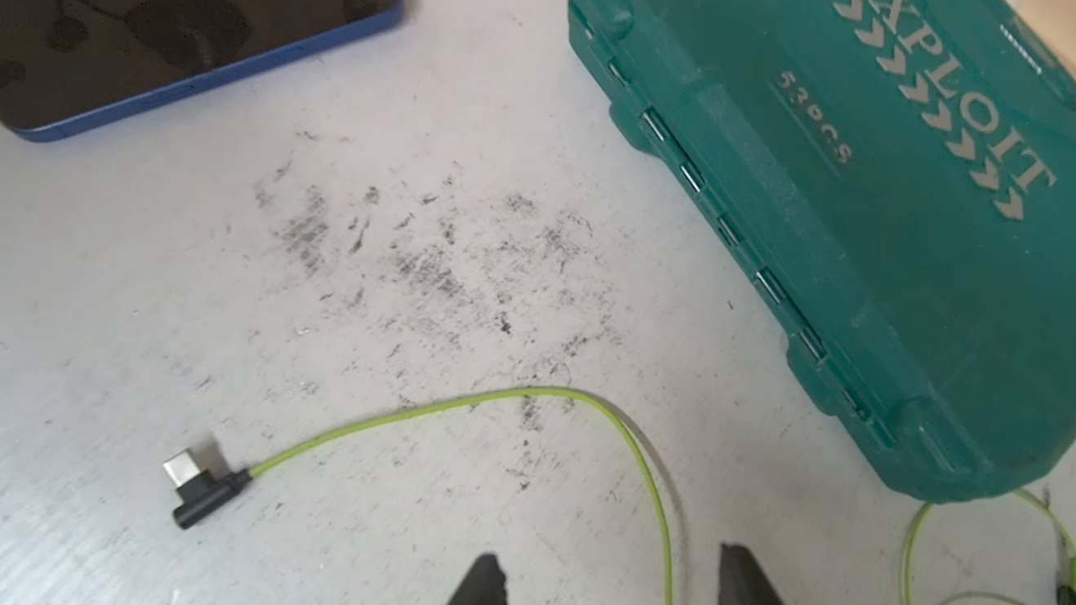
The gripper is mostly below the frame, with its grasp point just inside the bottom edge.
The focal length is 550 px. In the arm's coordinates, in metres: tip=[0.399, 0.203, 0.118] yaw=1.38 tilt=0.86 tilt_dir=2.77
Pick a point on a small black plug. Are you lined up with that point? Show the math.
Small black plug: pixel (209, 491)
Going straight down, the gripper lands at: (538, 544)
Offset right in the picture ~ -0.107 m
Offset up in the picture ~ 0.014 m
Picture right, in the arm's axes = (cos(yaw), sin(yaw)) = (cos(1.38), sin(1.38)) = (0.190, 0.982)
Picture up, in the arm's axes = (-sin(yaw), cos(yaw)) = (-0.982, 0.190)
Move = offset right * picture right + offset up * picture up = -0.107 * (0.190, 0.982) + 0.014 * (-0.982, 0.190) = (-0.034, -0.102) m
Target = tip + move = (0.399, 0.203) + (-0.034, -0.102) = (0.365, 0.101) m
Length of the move = sqrt((-0.034)**2 + (-0.102)**2) = 0.108 m
Lined up (within 0.02 m)? 0.108 >= 0.02, so no
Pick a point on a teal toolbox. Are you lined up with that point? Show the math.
Teal toolbox: pixel (971, 226)
Going straight down, the gripper lands at: (538, 544)
Offset right in the picture ~ 0.149 m
Offset up in the picture ~ 0.104 m
Picture right, in the arm's axes = (cos(yaw), sin(yaw)) = (cos(1.38), sin(1.38)) = (0.190, 0.982)
Picture up, in the arm's axes = (-sin(yaw), cos(yaw)) = (-0.982, 0.190)
Move = offset right * picture right + offset up * picture up = 0.149 * (0.190, 0.982) + 0.104 * (-0.982, 0.190) = (-0.074, 0.166) m
Target = tip + move = (0.399, 0.203) + (-0.074, 0.166) = (0.325, 0.369) m
Length of the move = sqrt((-0.074)**2 + 0.166**2) = 0.182 m
Lined up (within 0.02 m)? 0.182 >= 0.02, so no
